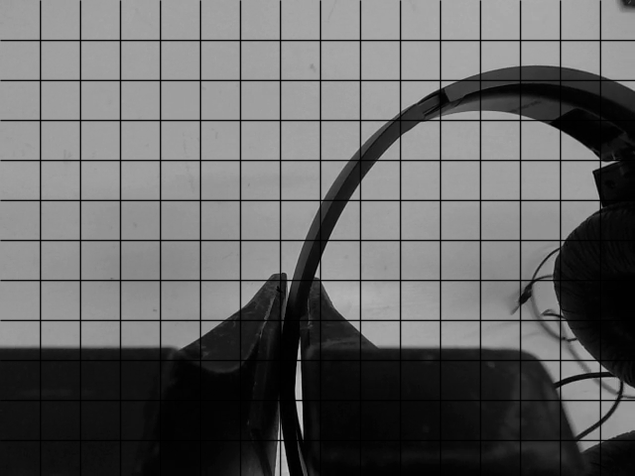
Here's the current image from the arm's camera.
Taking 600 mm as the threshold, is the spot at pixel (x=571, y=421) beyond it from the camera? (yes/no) No
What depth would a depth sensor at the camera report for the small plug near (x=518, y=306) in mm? 398 mm.
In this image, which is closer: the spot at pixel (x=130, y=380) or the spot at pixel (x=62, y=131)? Pretty sure it's the spot at pixel (x=130, y=380).
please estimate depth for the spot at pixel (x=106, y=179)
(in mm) About 366 mm.
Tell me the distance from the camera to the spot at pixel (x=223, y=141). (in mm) I'd estimate 397 mm.
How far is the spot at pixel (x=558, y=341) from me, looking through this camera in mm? The spot at pixel (x=558, y=341) sits about 394 mm away.
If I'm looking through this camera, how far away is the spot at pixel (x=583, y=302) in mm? Maybe 130 mm.
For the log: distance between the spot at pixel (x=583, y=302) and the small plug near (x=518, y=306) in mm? 298 mm or so.
